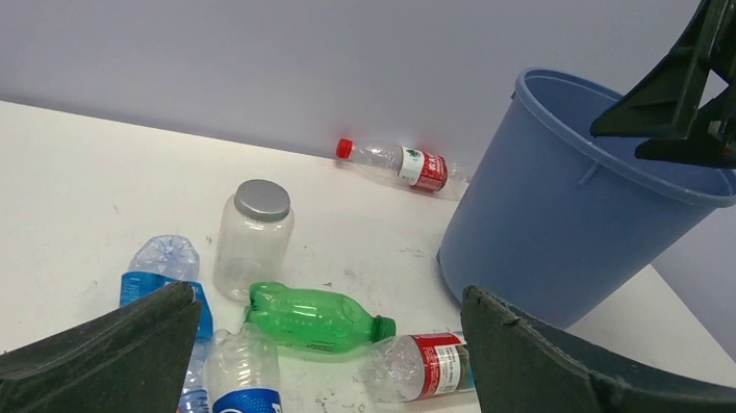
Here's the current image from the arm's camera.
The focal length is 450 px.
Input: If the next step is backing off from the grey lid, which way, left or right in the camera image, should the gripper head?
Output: Right.
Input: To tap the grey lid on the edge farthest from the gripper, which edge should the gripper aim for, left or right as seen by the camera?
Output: Left.
